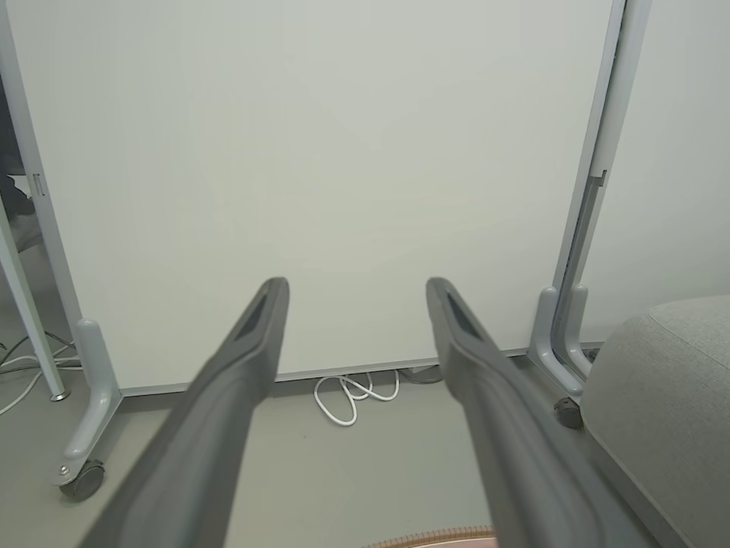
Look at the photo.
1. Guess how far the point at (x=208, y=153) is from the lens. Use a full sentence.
The estimated depth of the point at (x=208, y=153) from the camera is 605 mm.
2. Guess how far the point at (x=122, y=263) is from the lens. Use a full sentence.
The estimated depth of the point at (x=122, y=263) from the camera is 657 mm.
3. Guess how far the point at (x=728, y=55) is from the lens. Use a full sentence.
The estimated depth of the point at (x=728, y=55) from the camera is 667 mm.
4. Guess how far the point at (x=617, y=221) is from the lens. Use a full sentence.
The estimated depth of the point at (x=617, y=221) from the camera is 789 mm.
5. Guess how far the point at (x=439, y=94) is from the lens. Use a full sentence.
The estimated depth of the point at (x=439, y=94) from the camera is 625 mm.
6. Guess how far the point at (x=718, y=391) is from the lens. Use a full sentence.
The estimated depth of the point at (x=718, y=391) from the camera is 418 mm.
